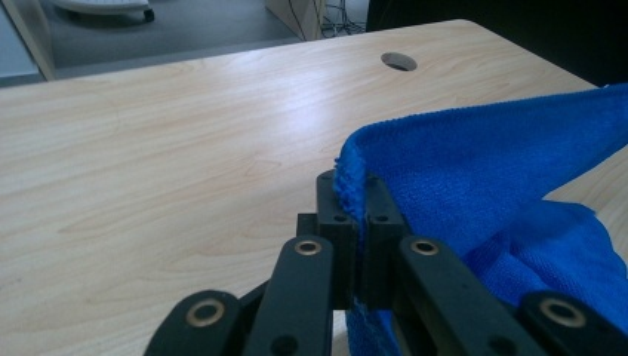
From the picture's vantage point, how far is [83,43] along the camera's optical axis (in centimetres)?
141.3

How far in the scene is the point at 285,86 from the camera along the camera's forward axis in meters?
0.349

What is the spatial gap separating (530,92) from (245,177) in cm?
39.4

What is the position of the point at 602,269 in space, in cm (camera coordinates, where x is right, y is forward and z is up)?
(19.9, 22.1, -6.3)

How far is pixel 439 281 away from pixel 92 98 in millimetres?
340

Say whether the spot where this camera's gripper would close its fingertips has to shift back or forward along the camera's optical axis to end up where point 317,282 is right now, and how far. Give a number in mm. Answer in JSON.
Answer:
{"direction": "back", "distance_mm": 53}

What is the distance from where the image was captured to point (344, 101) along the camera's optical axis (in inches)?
13.58

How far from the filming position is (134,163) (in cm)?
24.9

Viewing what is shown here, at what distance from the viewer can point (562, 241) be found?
23.4cm

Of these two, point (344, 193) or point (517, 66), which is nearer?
point (344, 193)

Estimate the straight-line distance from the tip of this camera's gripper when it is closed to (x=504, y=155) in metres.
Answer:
0.101

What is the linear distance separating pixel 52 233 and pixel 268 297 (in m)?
0.215

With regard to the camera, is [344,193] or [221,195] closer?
[344,193]

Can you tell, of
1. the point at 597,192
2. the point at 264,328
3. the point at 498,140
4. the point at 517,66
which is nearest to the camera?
the point at 264,328

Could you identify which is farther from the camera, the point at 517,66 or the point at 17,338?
the point at 517,66

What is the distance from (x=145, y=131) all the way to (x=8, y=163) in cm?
9.4

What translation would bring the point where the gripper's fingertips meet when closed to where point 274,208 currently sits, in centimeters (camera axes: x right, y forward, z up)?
(-3.9, 12.5, -1.5)

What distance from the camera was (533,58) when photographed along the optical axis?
496 mm

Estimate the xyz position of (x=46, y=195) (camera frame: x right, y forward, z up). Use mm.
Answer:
(-185, 220, -12)

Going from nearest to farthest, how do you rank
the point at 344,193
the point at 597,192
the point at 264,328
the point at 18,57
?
the point at 264,328 < the point at 344,193 < the point at 597,192 < the point at 18,57

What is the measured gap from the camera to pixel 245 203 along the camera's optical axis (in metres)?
0.238

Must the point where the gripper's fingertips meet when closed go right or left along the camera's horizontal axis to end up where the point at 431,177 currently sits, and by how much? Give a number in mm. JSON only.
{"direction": "right", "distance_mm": 45}

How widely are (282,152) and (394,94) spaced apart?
167 mm

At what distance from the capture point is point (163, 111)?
0.966ft

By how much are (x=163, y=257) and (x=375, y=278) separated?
0.166 meters

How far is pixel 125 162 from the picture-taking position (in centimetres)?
24.8

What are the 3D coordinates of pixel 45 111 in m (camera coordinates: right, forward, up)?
(-0.232, 0.274, 0.057)
